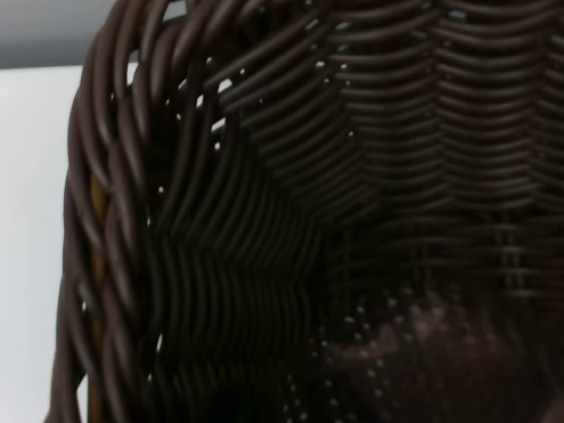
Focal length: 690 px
- Please report the distance between the lens and pixel (x=299, y=167).
- roughly 16.3 cm
- Which one's further back, pixel (x=320, y=258) or pixel (x=199, y=137)?
- pixel (x=320, y=258)
- Relative to the camera, is pixel (x=357, y=252) nearer than pixel (x=139, y=74)?
- no
- Is pixel (x=42, y=42) or is pixel (x=506, y=122) the farther one from the camera?
- pixel (x=42, y=42)
- How far is pixel (x=139, y=74) from pixel (x=506, y=122)?
- roughly 8.5 cm
